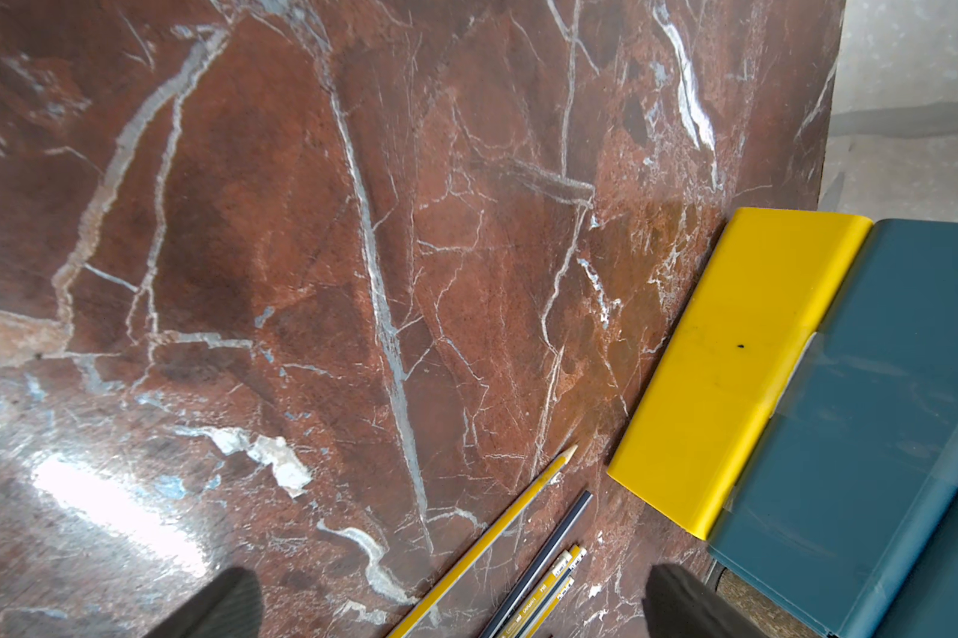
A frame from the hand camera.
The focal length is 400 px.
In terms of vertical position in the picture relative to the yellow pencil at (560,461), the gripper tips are further down.
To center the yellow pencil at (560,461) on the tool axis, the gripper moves 7 cm to the right and 9 cm down.
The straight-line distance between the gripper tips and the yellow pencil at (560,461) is 18 cm.
